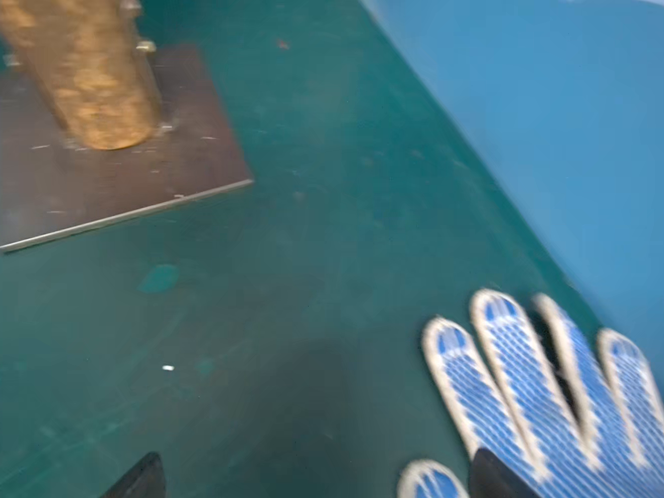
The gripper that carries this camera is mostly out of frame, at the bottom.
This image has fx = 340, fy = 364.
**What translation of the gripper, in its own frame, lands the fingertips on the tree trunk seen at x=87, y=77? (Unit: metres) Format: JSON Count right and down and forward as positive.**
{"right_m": -0.122, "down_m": -0.103, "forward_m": 0.152}

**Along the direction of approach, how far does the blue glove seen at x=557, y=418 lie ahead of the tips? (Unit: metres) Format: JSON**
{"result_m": 0.072}

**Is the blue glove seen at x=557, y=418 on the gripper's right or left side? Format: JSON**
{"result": "right"}

